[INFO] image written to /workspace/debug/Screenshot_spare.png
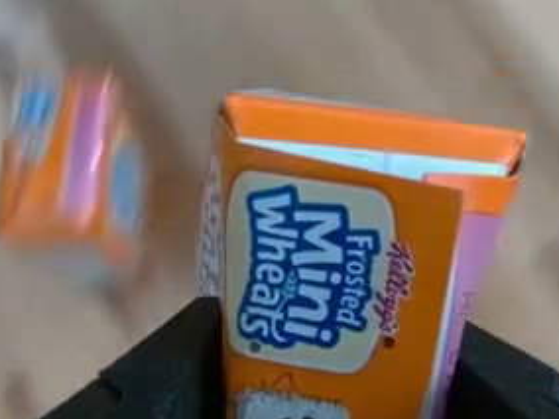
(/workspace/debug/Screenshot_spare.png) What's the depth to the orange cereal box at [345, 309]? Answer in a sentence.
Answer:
From the lens, the orange cereal box at [345, 309] is about 0.076 m away.
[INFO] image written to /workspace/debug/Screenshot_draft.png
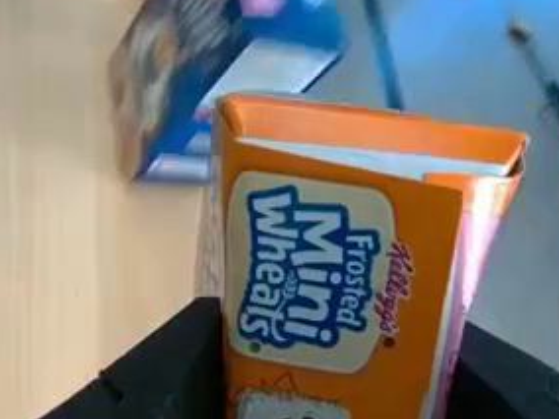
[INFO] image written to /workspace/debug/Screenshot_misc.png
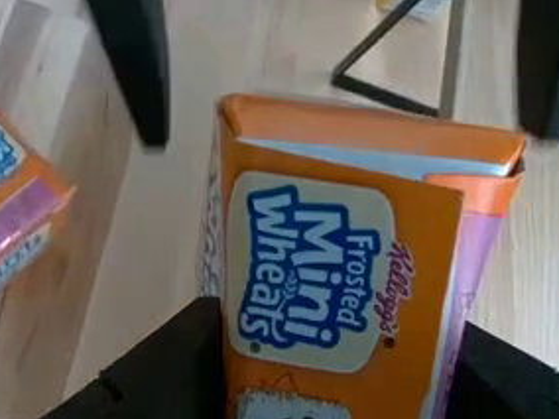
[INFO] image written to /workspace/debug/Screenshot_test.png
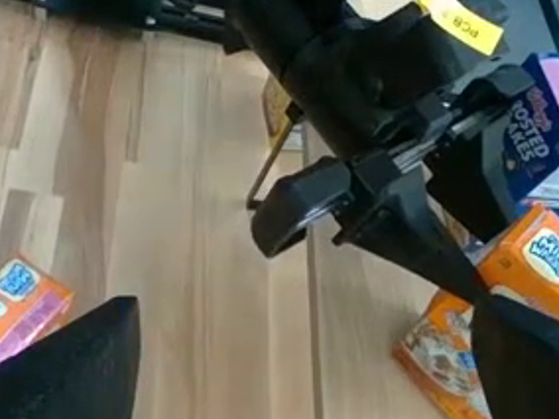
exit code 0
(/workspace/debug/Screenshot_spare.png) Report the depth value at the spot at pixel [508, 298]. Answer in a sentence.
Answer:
The spot at pixel [508, 298] appears at a camera distance of 0.362 m.
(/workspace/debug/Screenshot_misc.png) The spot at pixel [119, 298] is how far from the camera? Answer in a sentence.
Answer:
The distance from the camera to the spot at pixel [119, 298] is 0.347 m.
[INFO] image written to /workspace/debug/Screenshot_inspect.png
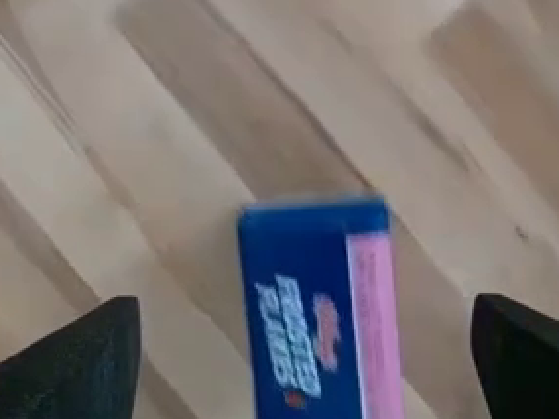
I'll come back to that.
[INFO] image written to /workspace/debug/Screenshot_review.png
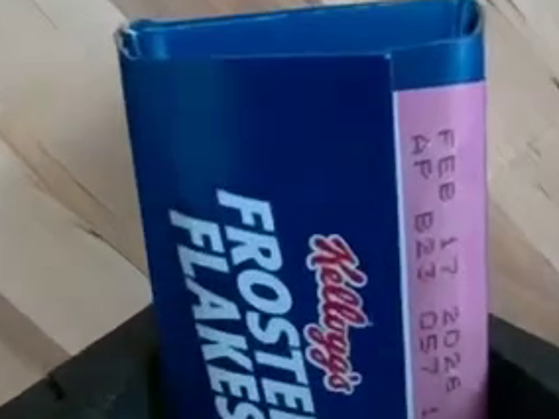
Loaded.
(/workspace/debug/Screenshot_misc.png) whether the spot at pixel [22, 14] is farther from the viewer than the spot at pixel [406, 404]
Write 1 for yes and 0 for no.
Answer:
1
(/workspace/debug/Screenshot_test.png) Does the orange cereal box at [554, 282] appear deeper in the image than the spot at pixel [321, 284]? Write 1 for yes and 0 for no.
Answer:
0
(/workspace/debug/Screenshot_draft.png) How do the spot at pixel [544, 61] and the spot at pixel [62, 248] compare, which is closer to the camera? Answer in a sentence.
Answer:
Comparing the spot at pixel [544, 61] with the spot at pixel [62, 248], the nearer to the camera is the spot at pixel [62, 248].
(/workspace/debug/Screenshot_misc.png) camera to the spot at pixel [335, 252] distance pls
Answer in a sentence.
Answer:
The picture puts the spot at pixel [335, 252] at a depth of 0.076 m.
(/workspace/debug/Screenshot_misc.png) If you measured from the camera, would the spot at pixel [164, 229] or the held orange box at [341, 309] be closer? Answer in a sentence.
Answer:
Comparing the spot at pixel [164, 229] and the held orange box at [341, 309], the smaller distance from the camera belongs to the held orange box at [341, 309].
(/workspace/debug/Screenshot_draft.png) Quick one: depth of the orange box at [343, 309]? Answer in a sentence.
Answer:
The range from the camera to the orange box at [343, 309] is 0.077 m.
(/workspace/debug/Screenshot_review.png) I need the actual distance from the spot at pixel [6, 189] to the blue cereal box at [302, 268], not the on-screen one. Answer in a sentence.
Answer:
The distance of the spot at pixel [6, 189] from the blue cereal box at [302, 268] is about 0.148 m.
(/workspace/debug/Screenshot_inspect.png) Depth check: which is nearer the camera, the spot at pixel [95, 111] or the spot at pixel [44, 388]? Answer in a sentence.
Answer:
For the spot at pixel [95, 111] versus the spot at pixel [44, 388], closer to the camera is the spot at pixel [44, 388].
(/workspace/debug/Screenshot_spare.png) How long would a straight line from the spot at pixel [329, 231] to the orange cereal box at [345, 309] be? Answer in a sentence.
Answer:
Between the spot at pixel [329, 231] and the orange cereal box at [345, 309], the distance is 0.010 m.
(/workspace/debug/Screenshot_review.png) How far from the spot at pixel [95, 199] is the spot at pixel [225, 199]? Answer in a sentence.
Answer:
From the spot at pixel [225, 199] to the spot at pixel [95, 199] it is 0.133 m.
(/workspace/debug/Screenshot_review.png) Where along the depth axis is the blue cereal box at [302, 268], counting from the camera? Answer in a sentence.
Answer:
The blue cereal box at [302, 268] sits 0.072 m from the camera.
